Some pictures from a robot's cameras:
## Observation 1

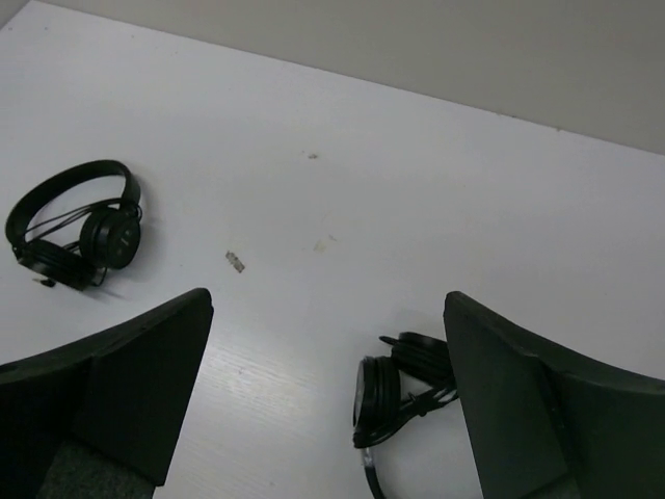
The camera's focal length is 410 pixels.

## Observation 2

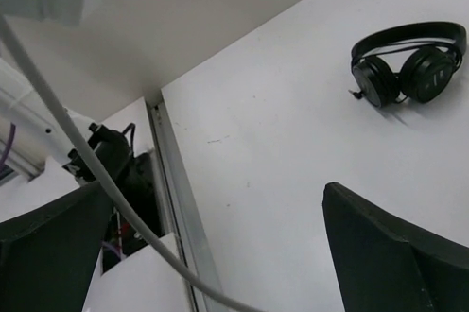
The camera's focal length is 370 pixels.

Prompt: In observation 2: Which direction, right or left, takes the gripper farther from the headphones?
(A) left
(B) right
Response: A

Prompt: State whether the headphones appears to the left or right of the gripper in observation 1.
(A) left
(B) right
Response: A

